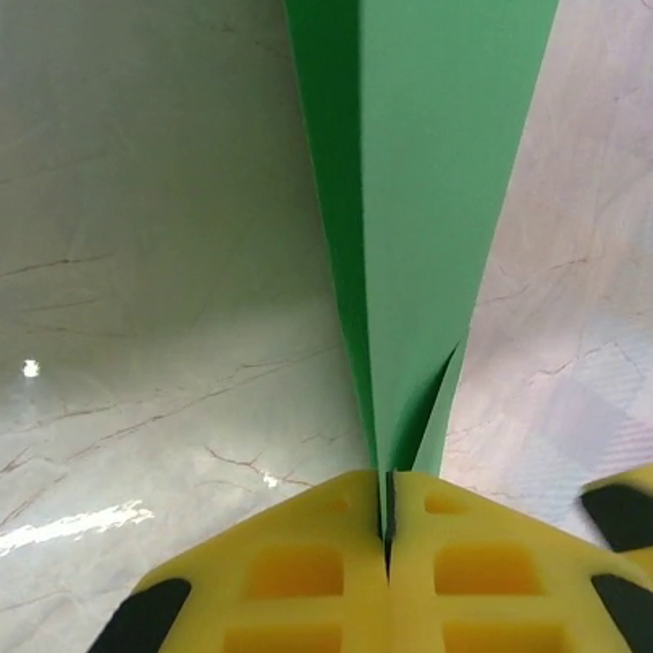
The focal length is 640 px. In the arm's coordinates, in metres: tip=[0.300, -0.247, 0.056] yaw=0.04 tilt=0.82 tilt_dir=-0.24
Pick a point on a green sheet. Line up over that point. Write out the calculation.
Green sheet: pixel (421, 39)
Going straight down, the gripper lands at: (232, 373)
Gap right in the image: about 0.043 m
Gap up in the image: about 0.050 m
Image right, in the arm's axes = (cos(yaw), sin(yaw)) = (cos(0.04), sin(0.04)) = (0.999, 0.040)
Image up, in the arm's axes = (-sin(yaw), cos(yaw)) = (-0.040, 0.999)
Move = gap right * image right + gap up * image up = 0.043 * (0.999, 0.040) + 0.050 * (-0.040, 0.999) = (0.041, 0.052) m
New position = tip + move = (0.300, -0.247) + (0.041, 0.052) = (0.341, -0.195) m
Distance to move = sqrt(0.041^2 + 0.052^2) = 0.066 m
Lined up to begin with (within 0.02 m)? 0.066 >= 0.02, so no
